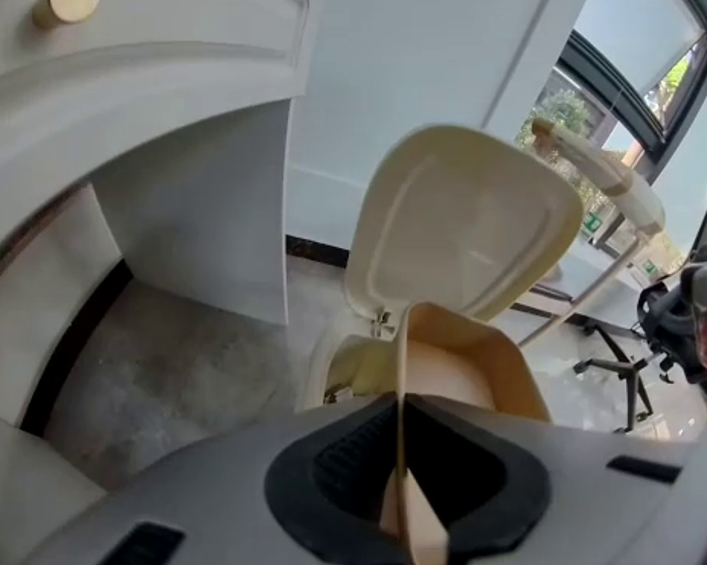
Can the camera see the lid right now? Answer: Yes.
What's the depth of pixel (x=435, y=125) in this frame? Answer: 11.1 cm.
Where in the image do you see any container, and how far from the camera (in centimetres)? Answer: (x=462, y=361), 17.0 cm
From the camera's point of view, is pixel (x=320, y=352) or pixel (x=503, y=87) farther away? Answer: Pixel (x=503, y=87).
